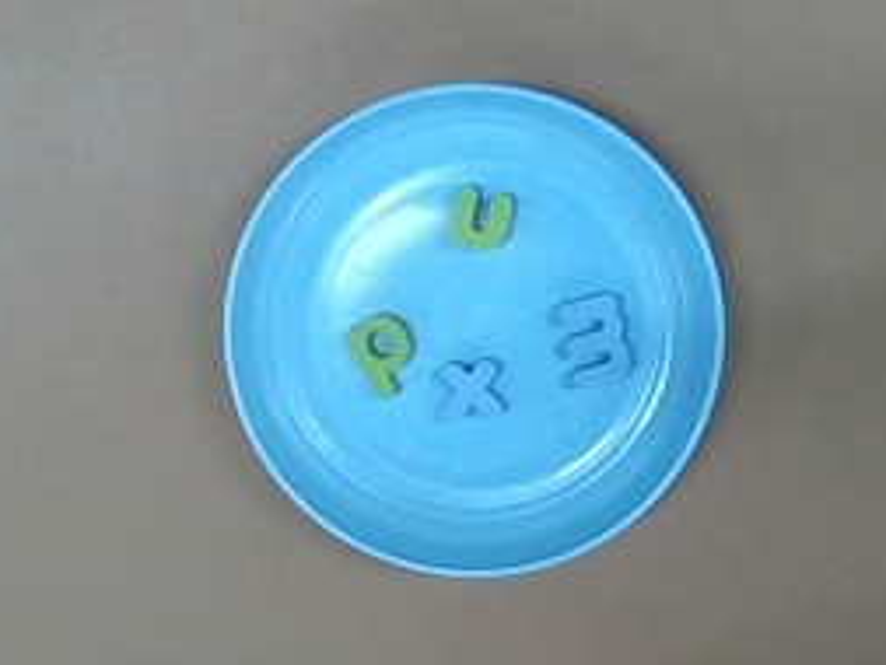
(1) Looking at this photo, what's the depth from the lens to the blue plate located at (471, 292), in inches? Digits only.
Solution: 22.1
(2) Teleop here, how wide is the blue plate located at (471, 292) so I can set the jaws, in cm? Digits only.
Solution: 20.0
